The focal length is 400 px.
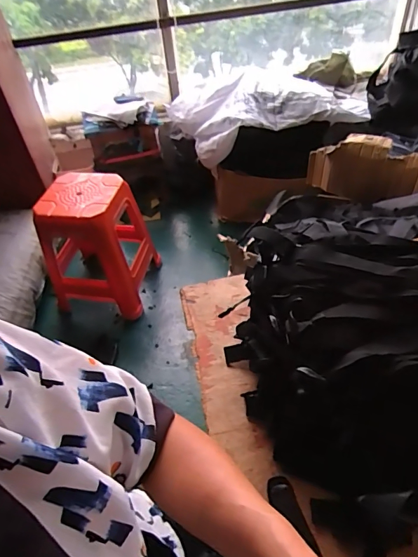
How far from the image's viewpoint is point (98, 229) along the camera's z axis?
1289mm

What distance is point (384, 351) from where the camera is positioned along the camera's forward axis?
0.441 metres

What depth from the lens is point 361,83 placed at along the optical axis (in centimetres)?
184.8

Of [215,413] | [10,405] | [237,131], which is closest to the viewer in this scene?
[10,405]

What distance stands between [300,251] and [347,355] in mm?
159

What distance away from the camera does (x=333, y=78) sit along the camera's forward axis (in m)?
1.938

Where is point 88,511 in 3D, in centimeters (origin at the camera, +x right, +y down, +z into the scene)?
(-7.9, 15.2, 25.8)

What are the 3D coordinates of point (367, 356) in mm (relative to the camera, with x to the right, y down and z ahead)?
(174, 85, 434)

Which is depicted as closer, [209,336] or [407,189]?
[209,336]

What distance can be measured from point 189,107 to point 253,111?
400mm

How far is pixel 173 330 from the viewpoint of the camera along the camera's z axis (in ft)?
4.773

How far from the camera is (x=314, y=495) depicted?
45.5 centimetres

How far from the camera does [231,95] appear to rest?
1.621 metres

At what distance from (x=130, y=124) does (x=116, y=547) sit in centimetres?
170.1

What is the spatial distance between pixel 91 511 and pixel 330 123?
1.597 metres

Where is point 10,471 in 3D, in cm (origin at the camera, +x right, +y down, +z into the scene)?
(-11.2, 10.9, 22.3)

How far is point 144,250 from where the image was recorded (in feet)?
5.244

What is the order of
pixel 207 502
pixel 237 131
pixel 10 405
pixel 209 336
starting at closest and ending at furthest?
pixel 10 405
pixel 207 502
pixel 209 336
pixel 237 131

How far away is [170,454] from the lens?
1.159ft

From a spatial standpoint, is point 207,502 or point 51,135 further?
point 51,135

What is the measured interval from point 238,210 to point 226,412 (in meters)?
1.358

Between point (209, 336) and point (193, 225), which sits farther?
point (193, 225)

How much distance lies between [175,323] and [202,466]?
1147mm
